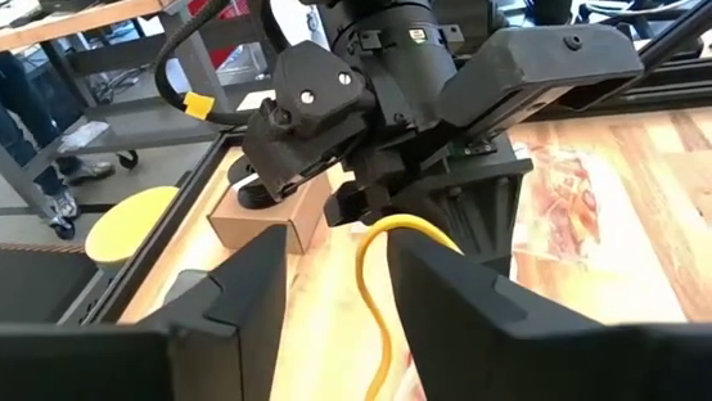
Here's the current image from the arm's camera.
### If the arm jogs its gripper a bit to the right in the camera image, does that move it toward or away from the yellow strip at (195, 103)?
away from

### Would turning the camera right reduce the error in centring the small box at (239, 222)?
no

